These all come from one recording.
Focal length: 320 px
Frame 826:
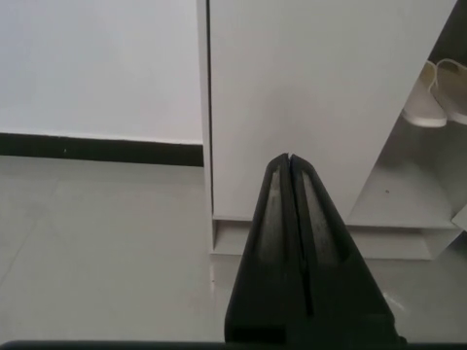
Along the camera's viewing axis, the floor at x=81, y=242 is 0.660 meters out.
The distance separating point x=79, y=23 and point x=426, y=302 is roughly 0.826 meters.
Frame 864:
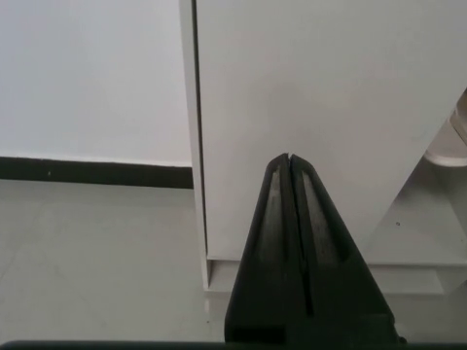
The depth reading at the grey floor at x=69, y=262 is 0.624 meters.
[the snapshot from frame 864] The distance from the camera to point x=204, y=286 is 0.564 meters.
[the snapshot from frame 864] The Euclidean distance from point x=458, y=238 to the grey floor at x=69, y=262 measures 0.709 meters.
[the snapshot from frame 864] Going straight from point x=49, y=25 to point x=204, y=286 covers 0.479 meters.
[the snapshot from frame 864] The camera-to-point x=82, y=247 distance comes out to 0.645 meters.
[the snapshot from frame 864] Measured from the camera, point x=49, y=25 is 0.509 meters away.
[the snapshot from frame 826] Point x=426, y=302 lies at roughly 0.593 meters from the camera.
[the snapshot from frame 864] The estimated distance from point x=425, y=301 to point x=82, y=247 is 0.674 meters.
